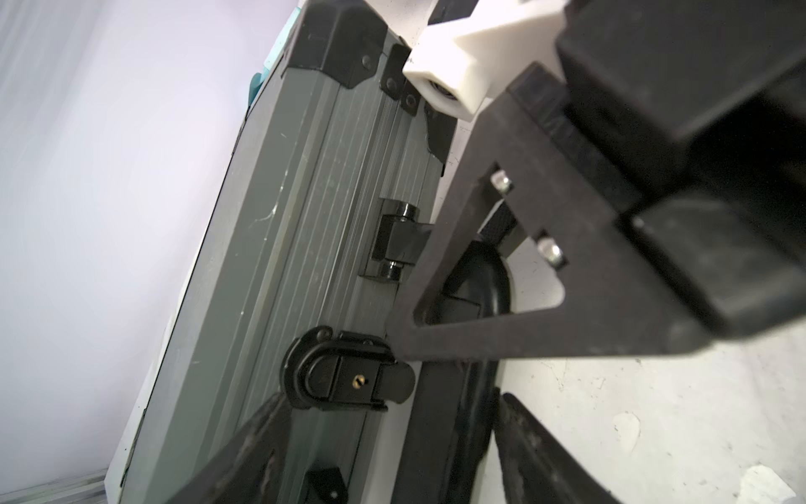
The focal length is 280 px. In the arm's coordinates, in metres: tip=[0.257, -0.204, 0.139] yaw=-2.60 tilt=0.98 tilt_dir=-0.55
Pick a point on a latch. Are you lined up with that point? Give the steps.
Latch: at (344, 378)
Going straight down, the gripper lands at: (411, 405)
Gap right in the image ≈ -0.030 m
Gap up in the image ≈ 0.008 m
Image right, in the arm's axes = (cos(yaw), sin(yaw)) = (cos(-2.60), sin(-2.60)) = (-0.857, -0.516)
Image up, in the arm's axes = (-sin(yaw), cos(yaw)) = (0.516, -0.857)
Move = gap right × image right + gap up × image up = -0.030 × (-0.857, -0.516) + 0.008 × (0.516, -0.857) = (0.030, 0.009) m
Target = tip + move = (0.257, -0.204) + (0.030, 0.009) = (0.287, -0.195) m
Length of the move = √(0.030² + 0.009²) = 0.031 m
Lined up (within 0.02 m)? 0.031 ≥ 0.02, so no
